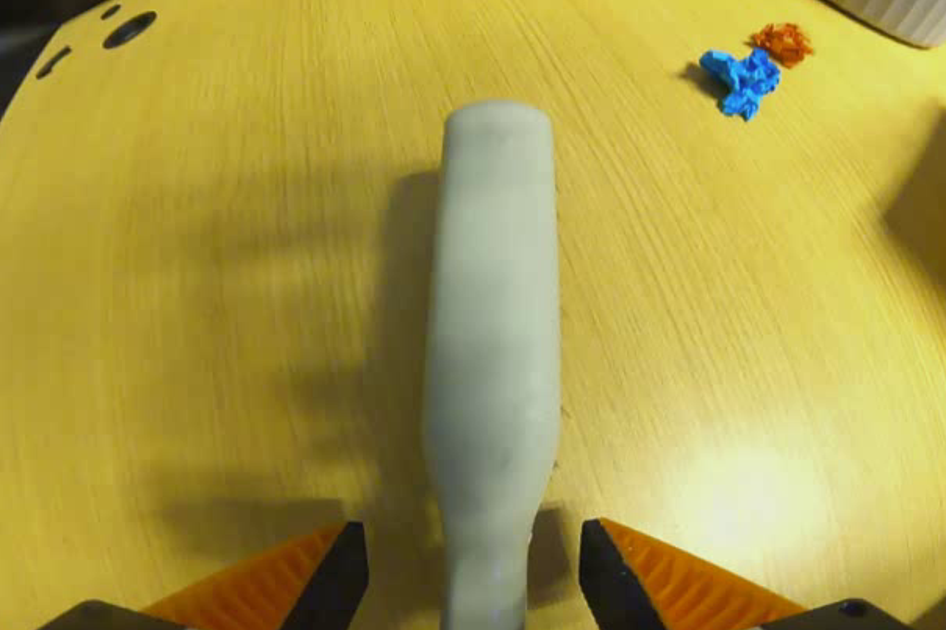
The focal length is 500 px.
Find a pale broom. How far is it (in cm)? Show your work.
Pixel: (490, 282)
Opposite edges: (427, 472), (551, 472)
Span in the image = 551 − 427 = 124 px
Physical span ≈ 2.9 cm
Distance from the camera = focal length × physical span / span in the image = 500 × 2.9 / 124 = 11.7 cm
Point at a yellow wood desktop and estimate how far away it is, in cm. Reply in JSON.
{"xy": [213, 250], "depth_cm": 19.9}
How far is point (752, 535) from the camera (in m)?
0.153
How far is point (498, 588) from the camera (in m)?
0.101
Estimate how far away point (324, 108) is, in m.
0.216
